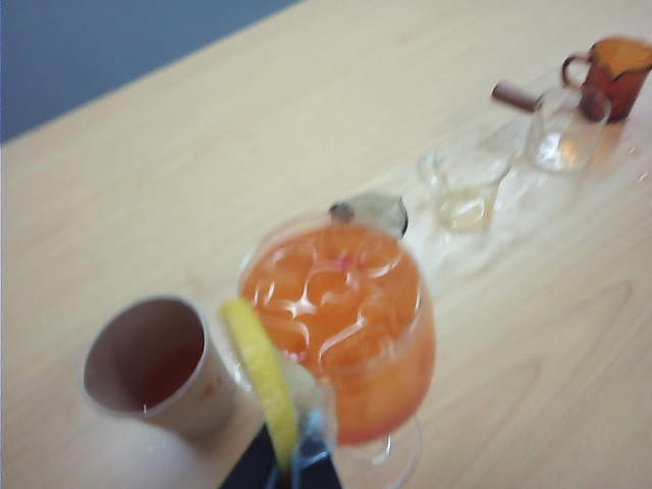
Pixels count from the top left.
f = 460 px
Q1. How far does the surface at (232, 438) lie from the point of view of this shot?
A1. Somewhere near 32.5 centimetres.

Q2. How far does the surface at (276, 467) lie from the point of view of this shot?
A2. Somewhere near 8.1 centimetres.

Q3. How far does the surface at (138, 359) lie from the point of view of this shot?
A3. Somewhere near 30.9 centimetres.

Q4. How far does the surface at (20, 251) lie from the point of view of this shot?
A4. Somewhere near 45.8 centimetres.

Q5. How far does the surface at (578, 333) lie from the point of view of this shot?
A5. Somewhere near 34.0 centimetres.

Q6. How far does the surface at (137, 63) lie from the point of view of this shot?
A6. Somewhere near 61.1 centimetres.

